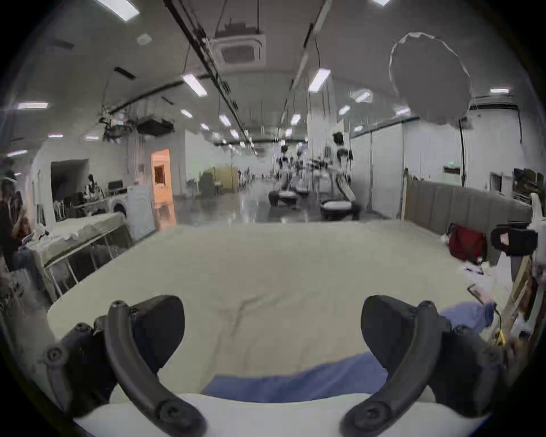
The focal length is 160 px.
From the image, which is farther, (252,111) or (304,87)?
(252,111)

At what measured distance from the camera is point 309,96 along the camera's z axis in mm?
4930

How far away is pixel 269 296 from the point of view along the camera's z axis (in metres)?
0.435

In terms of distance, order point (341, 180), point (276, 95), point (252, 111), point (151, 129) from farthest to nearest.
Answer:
point (252, 111), point (276, 95), point (151, 129), point (341, 180)

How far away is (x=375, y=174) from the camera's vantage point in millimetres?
2909

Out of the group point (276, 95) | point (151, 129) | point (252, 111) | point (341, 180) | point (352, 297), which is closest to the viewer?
point (352, 297)

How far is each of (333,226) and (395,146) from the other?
2470 mm

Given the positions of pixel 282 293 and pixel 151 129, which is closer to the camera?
pixel 282 293

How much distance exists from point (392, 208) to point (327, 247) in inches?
103.45

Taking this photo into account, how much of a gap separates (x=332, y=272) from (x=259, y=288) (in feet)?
0.882

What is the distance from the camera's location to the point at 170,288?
1.454ft

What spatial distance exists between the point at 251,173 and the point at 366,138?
5.553 metres

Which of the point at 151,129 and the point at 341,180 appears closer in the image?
the point at 341,180

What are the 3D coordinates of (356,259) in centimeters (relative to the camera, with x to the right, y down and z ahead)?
(35.2, 17.1, 61.0)

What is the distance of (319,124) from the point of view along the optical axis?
5232 millimetres

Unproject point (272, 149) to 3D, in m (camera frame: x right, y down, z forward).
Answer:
(-0.048, -3.404, 7.472)

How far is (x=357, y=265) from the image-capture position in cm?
56.7

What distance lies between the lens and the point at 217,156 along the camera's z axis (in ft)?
23.524

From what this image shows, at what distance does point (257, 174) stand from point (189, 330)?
7722mm

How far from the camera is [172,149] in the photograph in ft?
18.687

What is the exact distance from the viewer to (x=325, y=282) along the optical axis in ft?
1.606

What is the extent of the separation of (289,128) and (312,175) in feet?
14.847

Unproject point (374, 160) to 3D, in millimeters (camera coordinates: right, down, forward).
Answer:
(2151, -1240, 2865)
